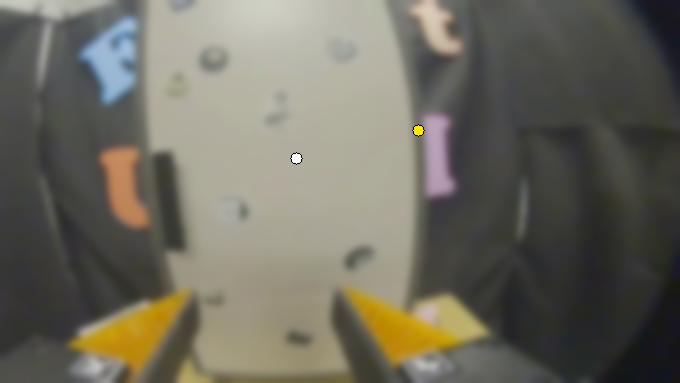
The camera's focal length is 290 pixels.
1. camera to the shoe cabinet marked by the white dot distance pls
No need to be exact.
15 inches
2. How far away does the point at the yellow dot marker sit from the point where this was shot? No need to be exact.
15 inches
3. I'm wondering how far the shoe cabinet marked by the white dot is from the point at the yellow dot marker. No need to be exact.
7 inches
